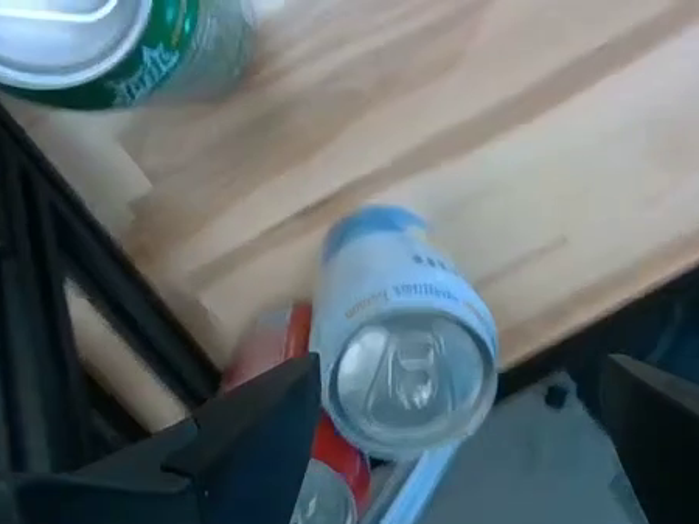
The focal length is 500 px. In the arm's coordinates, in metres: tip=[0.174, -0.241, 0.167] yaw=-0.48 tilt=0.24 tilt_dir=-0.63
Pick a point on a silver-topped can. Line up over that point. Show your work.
Silver-topped can: at (403, 324)
Spot straight below the gripper: (411, 293)
Error right in the image ≈ -0.003 m
Error up in the image ≈ -0.006 m
Image right, in the arm's axes = (cos(yaw), sin(yaw)) = (cos(-0.48), sin(-0.48)) = (0.887, -0.462)
Image up, in the arm's axes = (-sin(yaw), cos(yaw)) = (0.462, 0.887)
Move = error right × image right + error up × image up = -0.003 × (0.887, -0.462) + (-0.006) × (0.462, 0.887) = (-0.005, -0.004) m
Target = tip + move = (0.174, -0.241) + (-0.005, -0.004) = (0.169, -0.245) m
Length of the move = √((-0.005)² + (-0.004)²) = 0.006 m
Lined up before the move (within 0.02 m)? 0.006 < 0.02, so yes
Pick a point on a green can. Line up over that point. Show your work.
Green can: at (89, 55)
Spot straight below the gripper: (411, 293)
Error right in the image ≈ -0.074 m
Error up in the image ≈ 0.065 m
Image right, in the arm's axes = (cos(yaw), sin(yaw)) = (cos(-0.48), sin(-0.48)) = (0.887, -0.462)
Image up, in the arm's axes = (-sin(yaw), cos(yaw)) = (0.462, 0.887)
Move = error right × image right + error up × image up = -0.074 × (0.887, -0.462) + 0.065 × (0.462, 0.887) = (-0.036, 0.092) m
Target = tip + move = (0.174, -0.241) + (-0.036, 0.092) = (0.138, -0.149) m
Length of the move = √((-0.036)² + 0.092²) = 0.099 m
Lined up before the move (within 0.02 m)? 0.099 ≥ 0.02, so no
